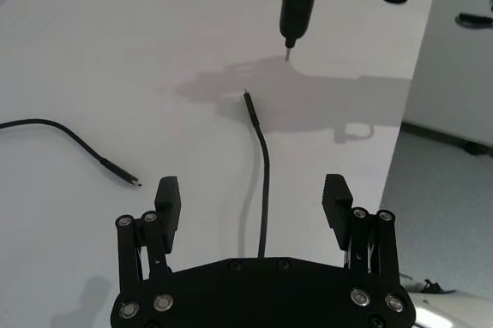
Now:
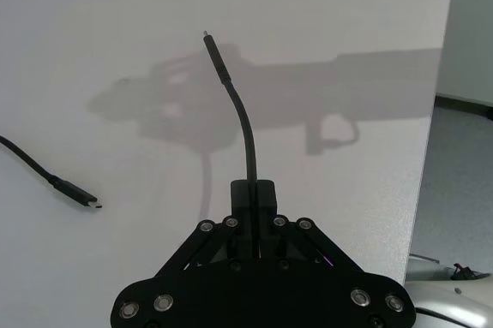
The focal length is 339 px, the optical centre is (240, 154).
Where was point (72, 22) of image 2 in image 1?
[118, 39]
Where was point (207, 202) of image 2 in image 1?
[225, 187]
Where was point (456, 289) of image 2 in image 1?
[424, 300]
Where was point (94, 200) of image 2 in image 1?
[136, 180]
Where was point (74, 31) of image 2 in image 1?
[119, 46]
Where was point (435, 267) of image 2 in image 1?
[408, 282]
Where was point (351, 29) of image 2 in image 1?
[343, 64]
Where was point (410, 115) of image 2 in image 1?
[383, 134]
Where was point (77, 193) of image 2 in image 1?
[122, 173]
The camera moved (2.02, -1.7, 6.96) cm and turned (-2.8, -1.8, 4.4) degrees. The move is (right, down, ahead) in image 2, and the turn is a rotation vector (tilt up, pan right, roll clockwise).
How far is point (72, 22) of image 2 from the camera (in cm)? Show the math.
Match in image 1: (118, 39)
Lens distortion: small
Without the rotation = (118, 39) rotated by (2.8, 1.8, -4.4) degrees = (119, 31)
Disparity in x = 119 − 72 = 47 px
Pixels from centre = 119 − 240 = -121 px
Depth = (focal length × move right − pixels from centre × move ahead) / disparity = (339 × 2.02 − (-121) × 6.96) / 47 = (684.78 − (-842.16)) / 47 = 1526.94 / 47 = 32.5 cm
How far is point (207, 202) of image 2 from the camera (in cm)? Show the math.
Match in image 1: (225, 187)
Lens distortion: small
Without the rotation = (225, 187) rotated by (2.8, 1.8, -4.4) degrees = (238, 171)
Disparity in x = 238 − 207 = 31 px
Pixels from centre = 238 − 240 = -2 px
Depth = (focal length × move right − pixels from centre × move ahead) / disparity = (339 × 2.02 − (-2) × 6.96) / 31 = (684.78 − (-13.92)) / 31 = 698.7 / 31 = 22.5 cm
